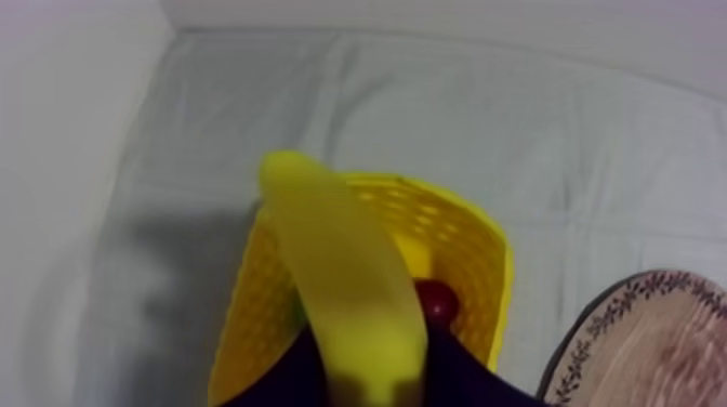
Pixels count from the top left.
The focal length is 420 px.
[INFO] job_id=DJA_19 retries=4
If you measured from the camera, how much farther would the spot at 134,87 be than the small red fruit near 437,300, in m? 0.13 m
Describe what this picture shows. A blurry view from above shows a long yellow object held in front of a yellow basket with a round red item inside, with part of a round patterned object at the lower right.
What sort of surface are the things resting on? A pale grey, creased covering
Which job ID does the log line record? The log line records the job ID DJA_19.
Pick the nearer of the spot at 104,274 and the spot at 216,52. the spot at 104,274
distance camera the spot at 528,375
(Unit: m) 0.37 m
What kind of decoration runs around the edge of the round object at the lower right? A border of small dark leaves and reddish sprigs runs around its edge.
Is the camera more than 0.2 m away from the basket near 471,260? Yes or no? yes
